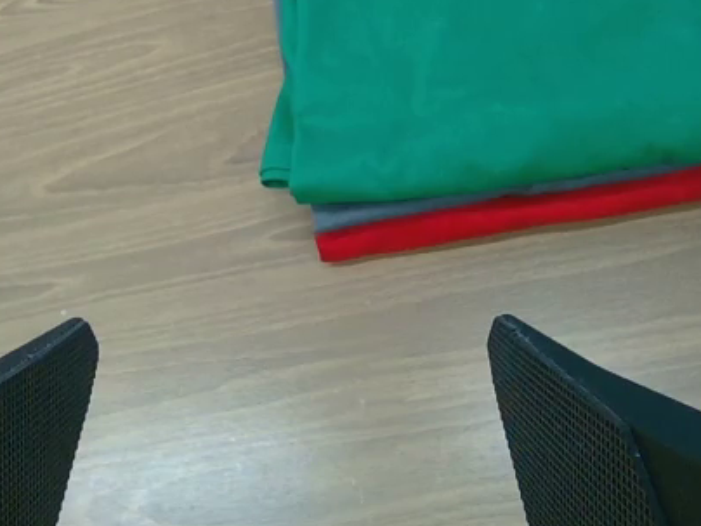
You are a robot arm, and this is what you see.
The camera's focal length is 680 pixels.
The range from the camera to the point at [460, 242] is 38 cm.
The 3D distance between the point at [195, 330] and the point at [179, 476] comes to 8 cm.
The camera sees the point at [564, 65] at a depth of 33 cm.
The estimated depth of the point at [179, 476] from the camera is 37 cm.
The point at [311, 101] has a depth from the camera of 36 cm.
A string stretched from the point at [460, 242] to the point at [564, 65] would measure 11 cm.
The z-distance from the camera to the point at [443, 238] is 37 cm.
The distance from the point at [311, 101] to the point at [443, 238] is 10 cm.
